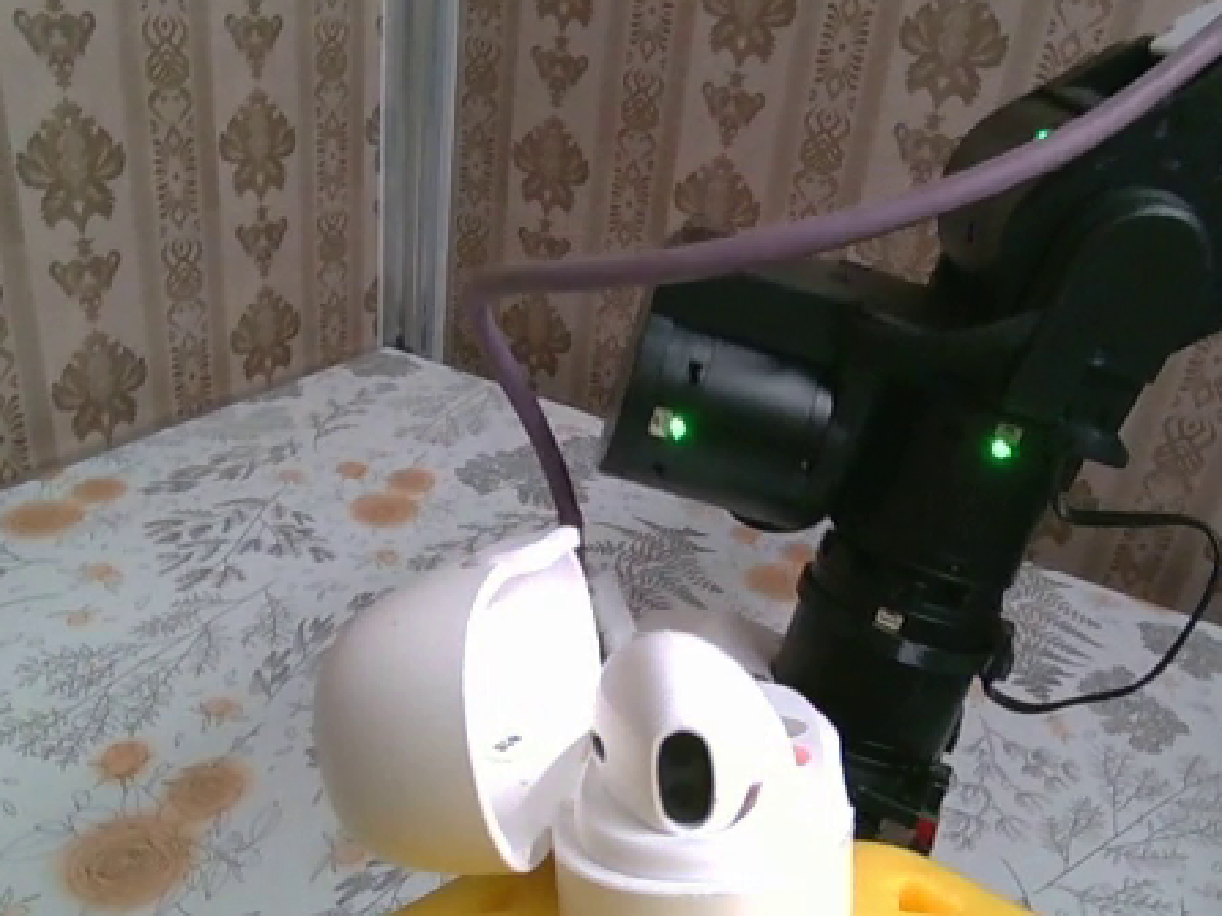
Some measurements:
Operator: How wide is the tiny white earbud located at (690, 739) from the gripper's point of view in m? Digits only.
Robot: 0.012
Operator: What's the camera's distance to the lid located at (460, 687) in m? Digits only.
Robot: 0.066
Operator: If you measured straight from the tiny white earbud located at (690, 739) to the lid located at (460, 687) with a ruler, what would you get in m? Digits only.
Robot: 0.015
